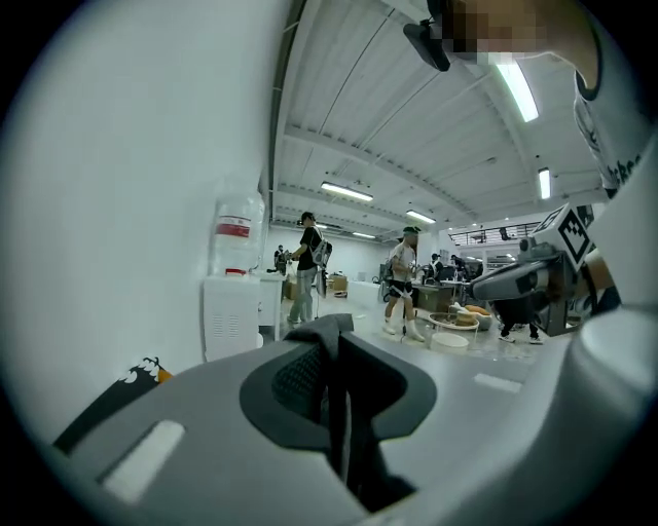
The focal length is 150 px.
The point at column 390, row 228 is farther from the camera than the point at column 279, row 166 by 8.6 ft.
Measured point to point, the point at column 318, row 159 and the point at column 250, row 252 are 8.1 ft apart.
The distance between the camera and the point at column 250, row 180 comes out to 4.6 ft.
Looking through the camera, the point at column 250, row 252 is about 2.7 ft away.
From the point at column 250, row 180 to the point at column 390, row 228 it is 15.4 ft.
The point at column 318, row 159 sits 8.2 ft from the camera.
